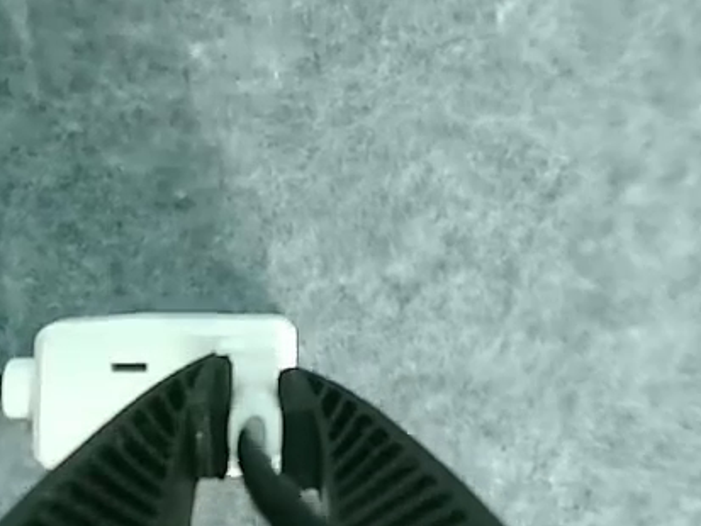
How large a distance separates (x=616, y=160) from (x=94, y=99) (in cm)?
12.3

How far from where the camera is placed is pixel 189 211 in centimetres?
17.9

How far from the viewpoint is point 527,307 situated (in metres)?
0.19

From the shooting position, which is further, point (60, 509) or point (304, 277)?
point (304, 277)

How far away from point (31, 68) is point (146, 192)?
0.04 metres

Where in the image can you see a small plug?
(250, 442)

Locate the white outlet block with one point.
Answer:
(155,377)

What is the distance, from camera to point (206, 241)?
0.18 meters

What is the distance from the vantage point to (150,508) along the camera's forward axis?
0.10 metres

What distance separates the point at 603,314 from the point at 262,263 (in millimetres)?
84

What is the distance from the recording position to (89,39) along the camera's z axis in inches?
6.70

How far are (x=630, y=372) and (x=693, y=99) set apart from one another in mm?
67

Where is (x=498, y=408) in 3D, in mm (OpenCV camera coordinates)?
(36, 36, 192)

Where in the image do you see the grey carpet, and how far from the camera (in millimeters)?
(520,92), 181 millimeters

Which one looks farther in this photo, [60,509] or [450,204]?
[450,204]

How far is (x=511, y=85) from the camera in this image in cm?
18.1

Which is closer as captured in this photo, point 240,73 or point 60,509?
point 60,509

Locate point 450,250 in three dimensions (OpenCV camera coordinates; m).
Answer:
(0.024, -0.003, 0.185)

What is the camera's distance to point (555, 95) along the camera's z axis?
181 mm

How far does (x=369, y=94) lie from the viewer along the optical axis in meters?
0.18
